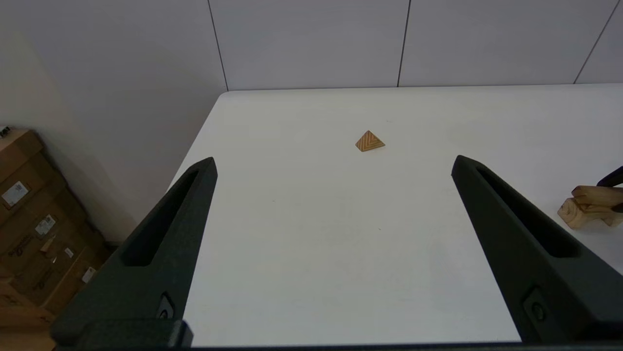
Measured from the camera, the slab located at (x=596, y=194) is 37.6 centimetres away.
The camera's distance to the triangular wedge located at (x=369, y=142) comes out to 54.4 centimetres.
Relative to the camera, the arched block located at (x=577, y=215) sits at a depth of 39.0 centimetres.
